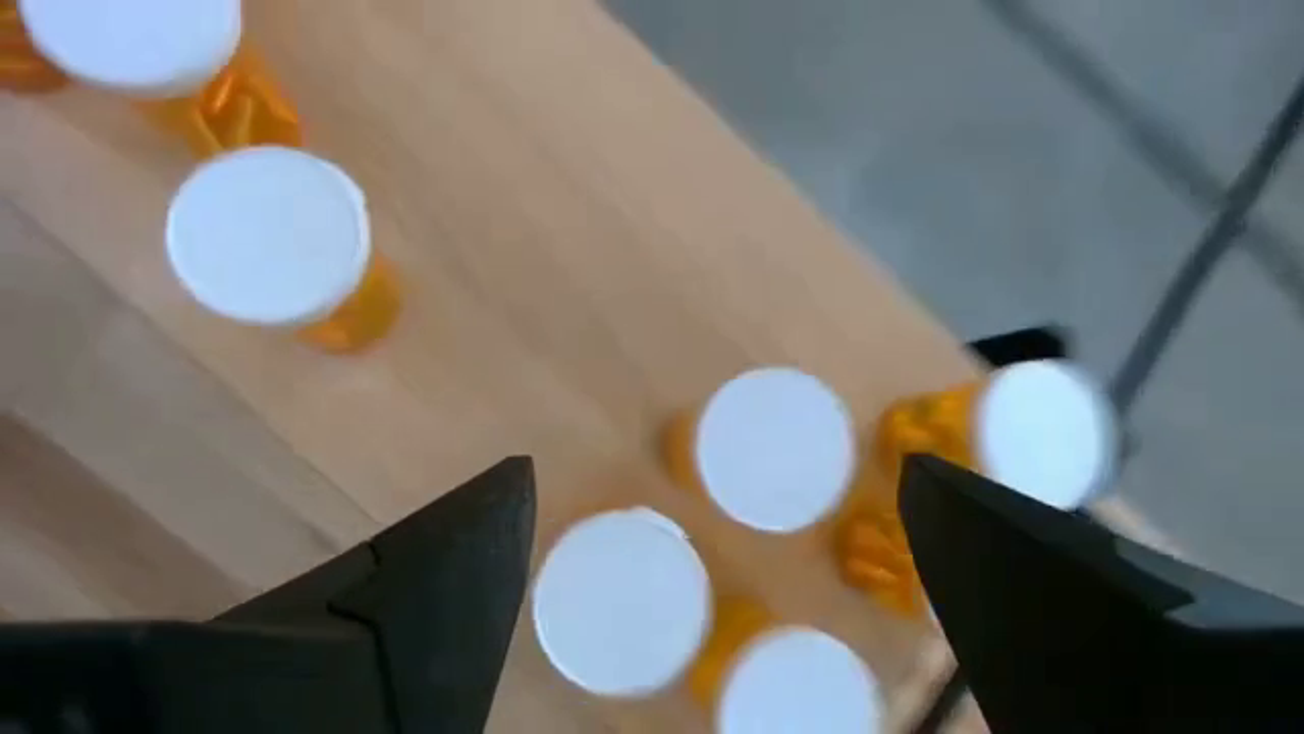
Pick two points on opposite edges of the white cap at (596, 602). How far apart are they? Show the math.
True size ≈ 4.3 cm
Edge pixels: (534, 602), (710, 602)
Size in the image = 710 - 534 = 176 px
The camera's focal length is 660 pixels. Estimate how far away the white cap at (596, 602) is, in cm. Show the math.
Depth = focal length × true size / size in the image = 660 × 4.3 / 176 = 16.1 cm
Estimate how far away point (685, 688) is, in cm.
22.3
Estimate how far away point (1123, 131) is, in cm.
132.6
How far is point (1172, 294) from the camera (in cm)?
128.8
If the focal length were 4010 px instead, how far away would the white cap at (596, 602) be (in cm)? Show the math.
Depth = focal length × true size / size in the image = 4010 × 4.3 / 176 = 98.0 cm
